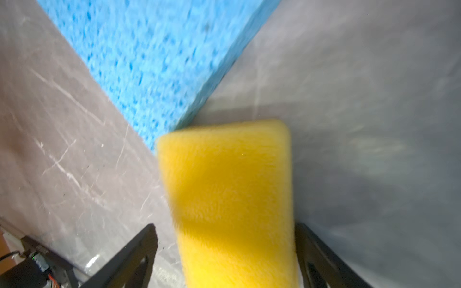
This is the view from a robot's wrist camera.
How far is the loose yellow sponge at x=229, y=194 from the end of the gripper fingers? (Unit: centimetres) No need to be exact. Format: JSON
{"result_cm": 3}
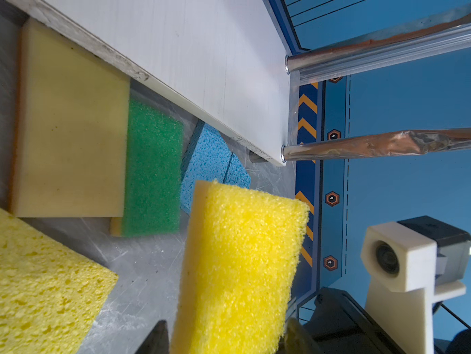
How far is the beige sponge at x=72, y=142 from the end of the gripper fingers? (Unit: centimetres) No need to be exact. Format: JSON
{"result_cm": 16}
